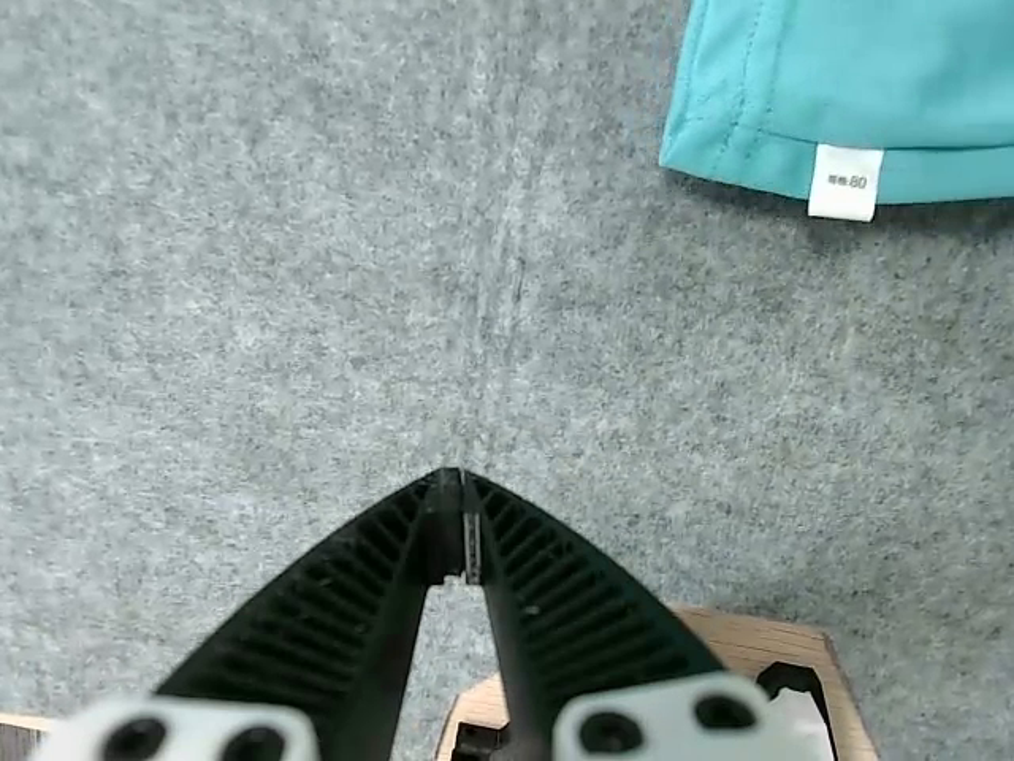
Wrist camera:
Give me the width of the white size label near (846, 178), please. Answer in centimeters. 1.5 centimeters wide.
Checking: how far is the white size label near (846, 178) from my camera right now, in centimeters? The white size label near (846, 178) sits about 17.3 centimeters away.
